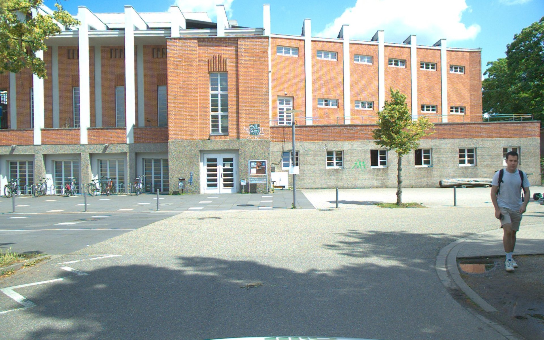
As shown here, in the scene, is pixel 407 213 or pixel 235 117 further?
pixel 235 117

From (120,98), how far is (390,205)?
23.3m

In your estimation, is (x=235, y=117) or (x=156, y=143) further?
(x=156, y=143)

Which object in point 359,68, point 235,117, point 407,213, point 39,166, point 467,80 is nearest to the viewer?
point 407,213

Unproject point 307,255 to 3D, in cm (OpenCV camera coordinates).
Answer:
(53, 144, 784)

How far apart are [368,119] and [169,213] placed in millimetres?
21487

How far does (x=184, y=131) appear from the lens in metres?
27.4

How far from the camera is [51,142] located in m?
29.2

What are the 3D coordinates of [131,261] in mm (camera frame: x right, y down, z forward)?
(-2279, 1411, 7206)

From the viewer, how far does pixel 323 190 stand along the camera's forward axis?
2860 centimetres

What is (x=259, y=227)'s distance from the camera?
1176cm

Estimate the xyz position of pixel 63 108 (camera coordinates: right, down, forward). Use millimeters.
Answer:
(-14852, -3871, 31882)

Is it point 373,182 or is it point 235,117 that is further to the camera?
point 373,182

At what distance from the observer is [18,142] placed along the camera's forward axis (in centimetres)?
2939

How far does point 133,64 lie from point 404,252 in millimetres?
25631

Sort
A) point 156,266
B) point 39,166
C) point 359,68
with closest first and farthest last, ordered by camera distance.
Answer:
1. point 156,266
2. point 39,166
3. point 359,68

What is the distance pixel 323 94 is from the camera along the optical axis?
33.4 meters

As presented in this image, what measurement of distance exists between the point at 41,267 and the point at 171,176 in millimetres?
20660

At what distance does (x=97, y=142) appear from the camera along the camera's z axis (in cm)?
2939

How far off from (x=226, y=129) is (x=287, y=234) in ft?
59.8

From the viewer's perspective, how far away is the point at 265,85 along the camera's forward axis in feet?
90.2

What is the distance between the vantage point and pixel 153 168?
30293 mm

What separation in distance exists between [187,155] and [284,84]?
29.4 ft
